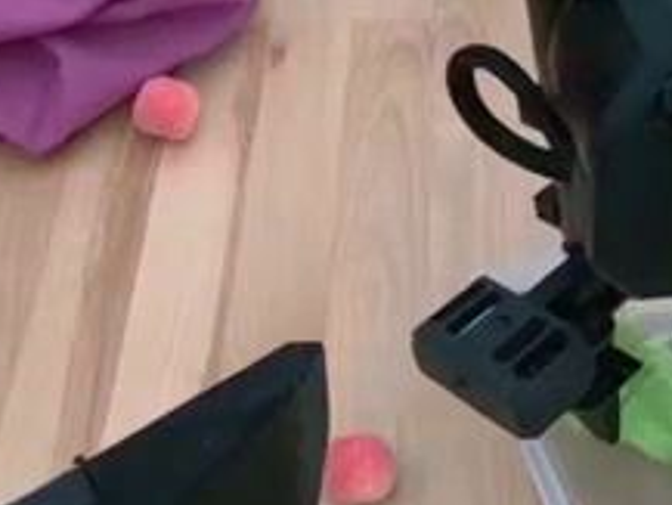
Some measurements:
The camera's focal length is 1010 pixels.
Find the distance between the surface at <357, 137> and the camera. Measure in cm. ~53.0 cm
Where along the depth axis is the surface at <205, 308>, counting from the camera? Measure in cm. ~48.8 cm
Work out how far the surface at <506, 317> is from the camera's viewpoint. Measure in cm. ~31.5 cm
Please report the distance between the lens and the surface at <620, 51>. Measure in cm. ~21.2 cm
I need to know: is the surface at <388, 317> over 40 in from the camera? Nope
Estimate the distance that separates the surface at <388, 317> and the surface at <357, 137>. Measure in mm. ~108 mm
